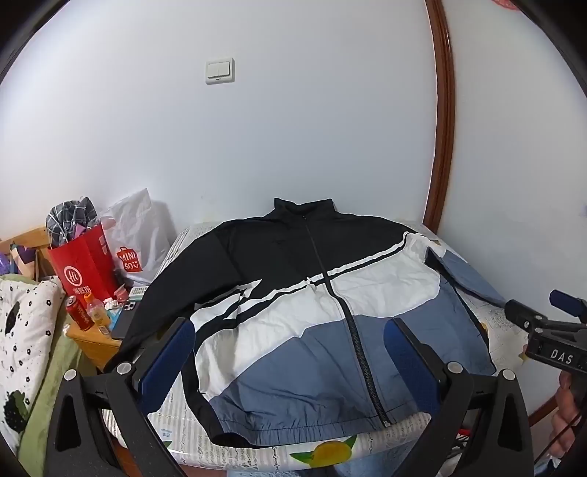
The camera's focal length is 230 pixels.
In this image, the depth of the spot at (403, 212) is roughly 82.6 centimeters.
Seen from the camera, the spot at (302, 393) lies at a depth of 26.5 centimeters.
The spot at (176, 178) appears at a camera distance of 66.1 centimeters.
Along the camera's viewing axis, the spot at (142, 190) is 59.4 centimeters out.
